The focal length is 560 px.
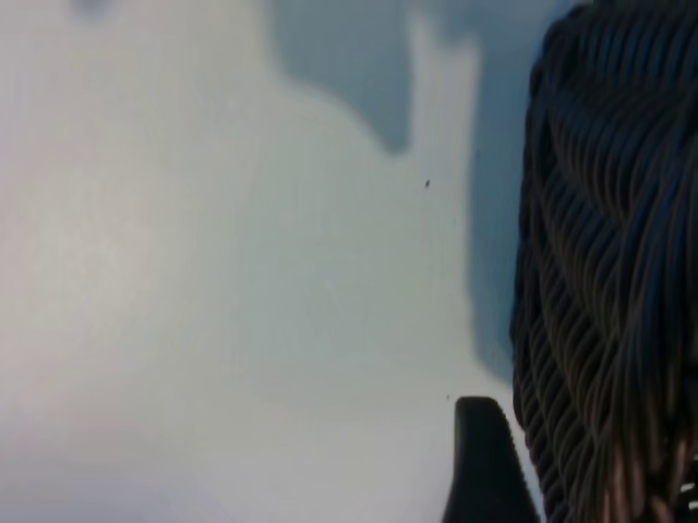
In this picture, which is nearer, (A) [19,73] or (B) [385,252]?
(A) [19,73]

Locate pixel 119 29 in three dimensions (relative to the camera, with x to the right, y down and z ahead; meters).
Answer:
(-0.064, -0.059, 0.154)

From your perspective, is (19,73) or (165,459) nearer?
(19,73)

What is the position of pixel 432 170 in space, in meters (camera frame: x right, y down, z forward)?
(0.027, -0.027, 0.197)

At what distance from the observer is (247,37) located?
163 millimetres

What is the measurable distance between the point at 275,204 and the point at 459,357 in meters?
0.11

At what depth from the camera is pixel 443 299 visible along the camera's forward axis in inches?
8.93

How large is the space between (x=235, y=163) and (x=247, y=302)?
2.11 inches

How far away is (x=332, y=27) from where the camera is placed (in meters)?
0.17

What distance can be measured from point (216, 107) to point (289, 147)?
0.084 feet

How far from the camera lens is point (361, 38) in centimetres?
16.9

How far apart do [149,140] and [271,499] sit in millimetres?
175

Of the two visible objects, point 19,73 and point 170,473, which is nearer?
point 19,73

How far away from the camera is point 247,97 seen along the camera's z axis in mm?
171

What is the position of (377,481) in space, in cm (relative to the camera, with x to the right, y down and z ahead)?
(1.1, 11.3, 27.2)

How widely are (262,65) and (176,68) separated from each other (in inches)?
0.96

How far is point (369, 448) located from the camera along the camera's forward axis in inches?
10.22

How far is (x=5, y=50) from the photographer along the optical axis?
15.1 centimetres

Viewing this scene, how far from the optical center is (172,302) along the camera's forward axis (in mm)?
199

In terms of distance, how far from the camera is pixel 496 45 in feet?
0.58

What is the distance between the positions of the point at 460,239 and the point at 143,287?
0.379 ft
